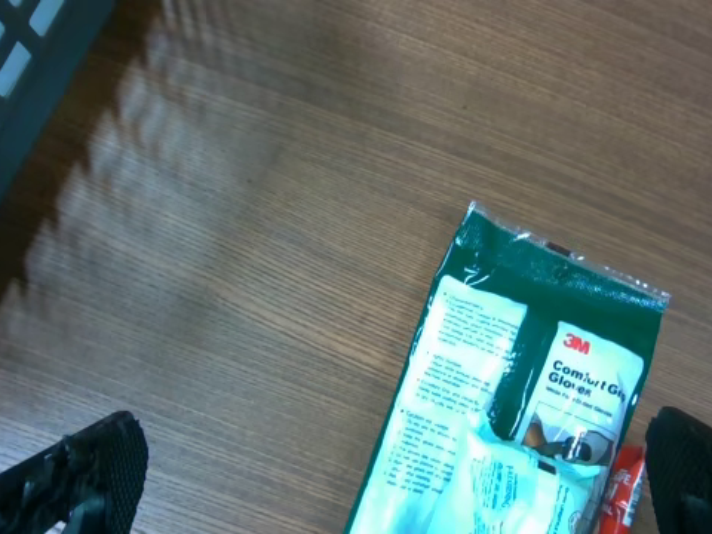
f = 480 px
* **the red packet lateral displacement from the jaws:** Right 11.6 cm.
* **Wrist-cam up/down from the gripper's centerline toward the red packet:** Down.
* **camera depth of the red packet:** 24.6 cm.
